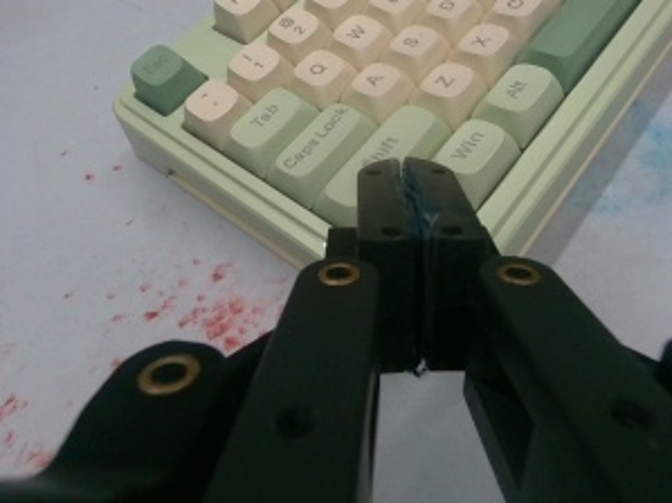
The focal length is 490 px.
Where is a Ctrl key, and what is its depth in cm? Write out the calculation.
Location: (165, 77)
Opposite edges: (141, 100), (182, 59)
Apparent size = sqrt((182 - 141)**2 + (100 - 59)**2) = 58 px
Physical size ~ 1.9 cm
Depth = focal length * physical size / apparent size = 490 * 1.9 / 58 = 16.1 cm
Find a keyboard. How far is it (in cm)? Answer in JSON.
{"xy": [473, 68], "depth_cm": 14.2}
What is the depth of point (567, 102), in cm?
13.6
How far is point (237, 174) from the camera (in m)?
0.142
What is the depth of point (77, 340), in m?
0.155
